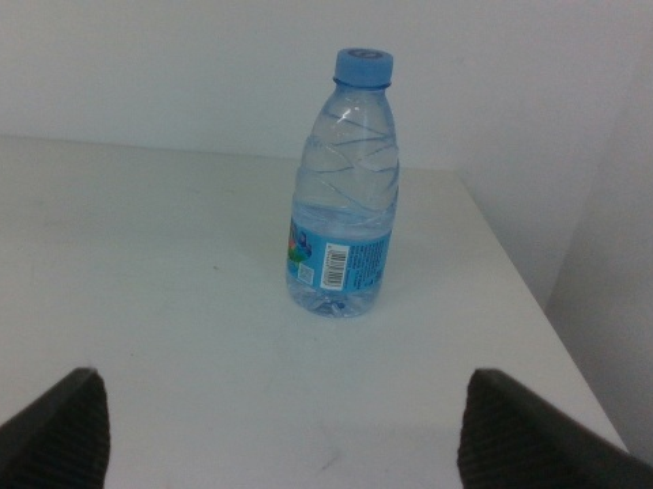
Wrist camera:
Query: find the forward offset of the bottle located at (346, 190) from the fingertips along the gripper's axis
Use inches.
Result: 10.2 in along the approach axis.
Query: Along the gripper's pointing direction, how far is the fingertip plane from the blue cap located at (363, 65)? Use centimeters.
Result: Still 26.1 cm.
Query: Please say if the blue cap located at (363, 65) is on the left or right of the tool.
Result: Hmm, right.
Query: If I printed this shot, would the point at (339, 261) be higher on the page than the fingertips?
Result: Yes.
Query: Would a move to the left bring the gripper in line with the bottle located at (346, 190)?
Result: No.
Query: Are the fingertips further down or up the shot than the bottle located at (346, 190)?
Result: The fingertips are further down in the shot.
